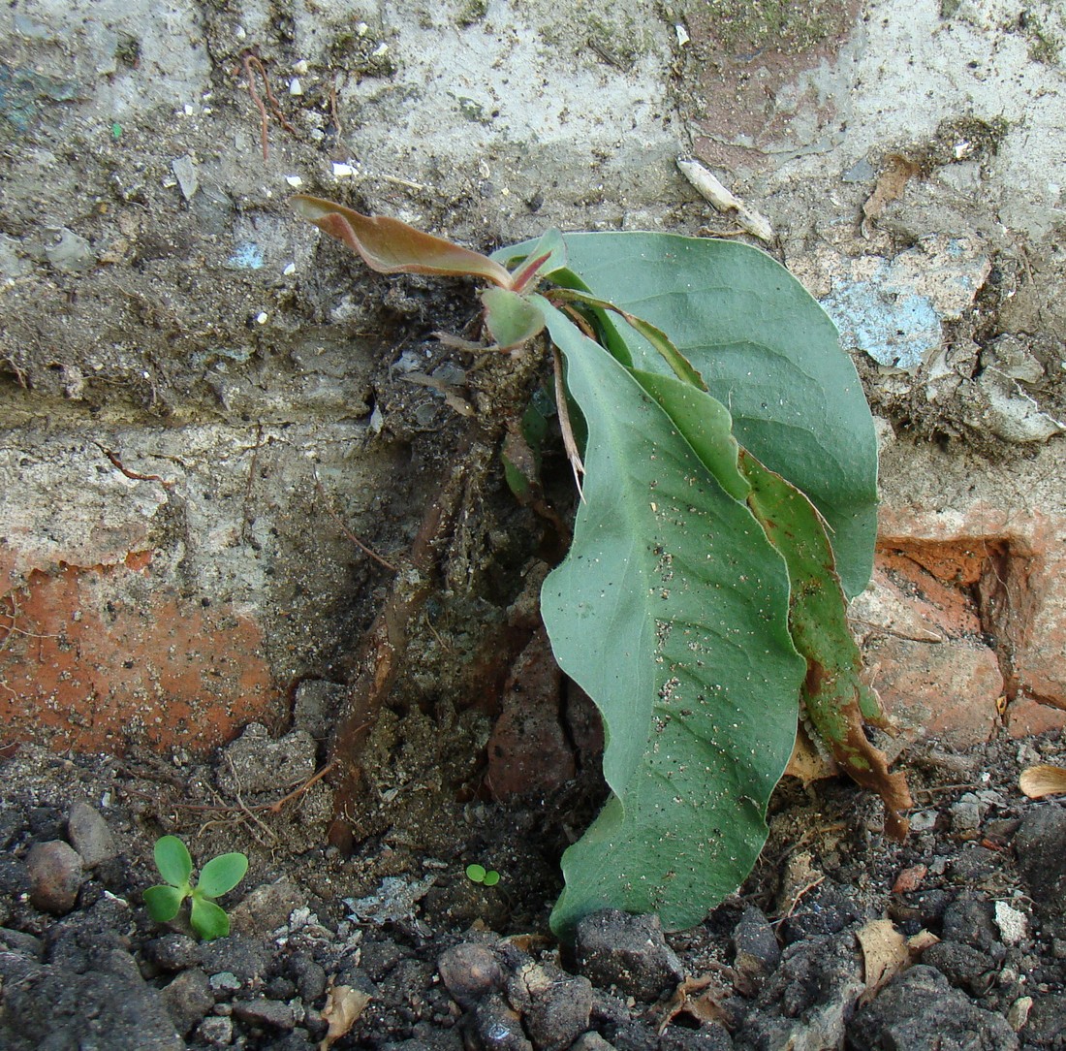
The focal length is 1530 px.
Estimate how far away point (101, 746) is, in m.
0.415
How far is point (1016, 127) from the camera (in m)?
0.443
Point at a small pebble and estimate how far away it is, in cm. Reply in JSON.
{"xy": [627, 954], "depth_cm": 36.3}
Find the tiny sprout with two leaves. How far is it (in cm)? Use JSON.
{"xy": [199, 893], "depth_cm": 36.4}
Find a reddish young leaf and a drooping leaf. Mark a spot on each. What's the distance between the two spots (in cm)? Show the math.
Reddish young leaf: at (396, 244), depth ≈ 35.7 cm
Drooping leaf: at (670, 654), depth ≈ 37.5 cm
Difference in the image plane ≈ 11.7 cm
Depth difference = 37.5 - 35.7 = 1.8 cm
Total distance = √(difference in the image plane² + depth difference²) = √(11.7² + 1.8²) = 11.8 cm
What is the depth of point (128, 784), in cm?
40.4
